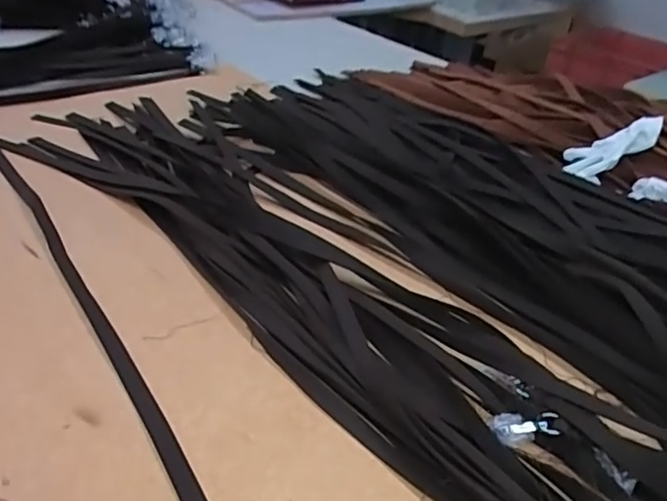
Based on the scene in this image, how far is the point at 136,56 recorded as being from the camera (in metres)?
1.091

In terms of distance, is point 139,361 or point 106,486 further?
point 139,361

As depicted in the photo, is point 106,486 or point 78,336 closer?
point 106,486

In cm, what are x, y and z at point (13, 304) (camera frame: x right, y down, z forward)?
(-29.7, 5.2, 54.6)

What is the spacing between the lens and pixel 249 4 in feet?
5.028

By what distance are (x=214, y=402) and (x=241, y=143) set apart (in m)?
0.482

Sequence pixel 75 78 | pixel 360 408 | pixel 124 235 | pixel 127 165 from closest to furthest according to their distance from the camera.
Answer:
pixel 360 408 → pixel 124 235 → pixel 127 165 → pixel 75 78

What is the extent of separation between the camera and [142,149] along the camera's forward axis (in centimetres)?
78.7

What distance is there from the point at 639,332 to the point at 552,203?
0.721ft

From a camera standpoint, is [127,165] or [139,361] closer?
[139,361]

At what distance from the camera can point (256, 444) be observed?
430 mm

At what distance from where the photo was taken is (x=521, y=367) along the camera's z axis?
0.496 m

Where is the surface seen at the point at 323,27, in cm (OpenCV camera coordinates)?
(-2.4, -56.6, 152.9)

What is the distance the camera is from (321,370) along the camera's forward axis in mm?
489

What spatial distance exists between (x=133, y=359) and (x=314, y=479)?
189 mm

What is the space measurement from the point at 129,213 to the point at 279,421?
0.349 meters

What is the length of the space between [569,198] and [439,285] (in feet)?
0.769

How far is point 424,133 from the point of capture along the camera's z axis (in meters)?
0.834

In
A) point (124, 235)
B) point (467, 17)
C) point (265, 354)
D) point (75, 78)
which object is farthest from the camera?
point (467, 17)

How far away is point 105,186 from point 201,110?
0.275 m

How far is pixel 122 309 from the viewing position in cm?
54.3

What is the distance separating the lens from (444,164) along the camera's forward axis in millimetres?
785

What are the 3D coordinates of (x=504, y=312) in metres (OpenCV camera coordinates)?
(0.174, 0.064, 0.583)
